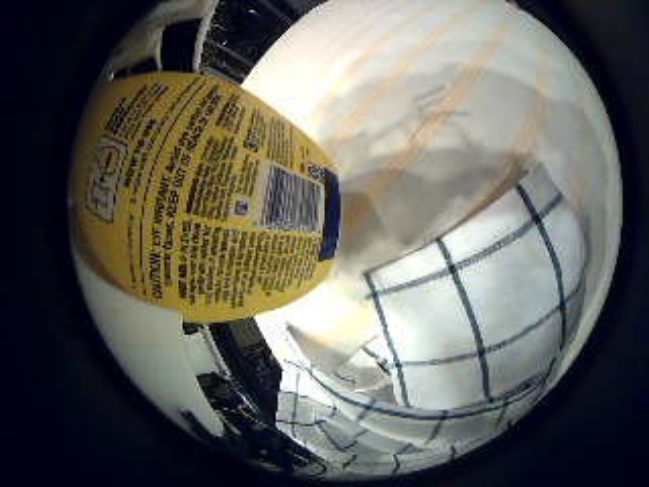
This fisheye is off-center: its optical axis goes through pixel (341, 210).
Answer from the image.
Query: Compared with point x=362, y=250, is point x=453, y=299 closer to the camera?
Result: Yes
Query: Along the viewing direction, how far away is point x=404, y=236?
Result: 10.1 cm
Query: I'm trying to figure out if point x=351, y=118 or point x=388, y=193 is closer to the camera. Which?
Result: Point x=388, y=193
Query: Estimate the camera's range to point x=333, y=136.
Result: 15.2 cm
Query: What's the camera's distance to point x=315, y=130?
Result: 16.9 cm
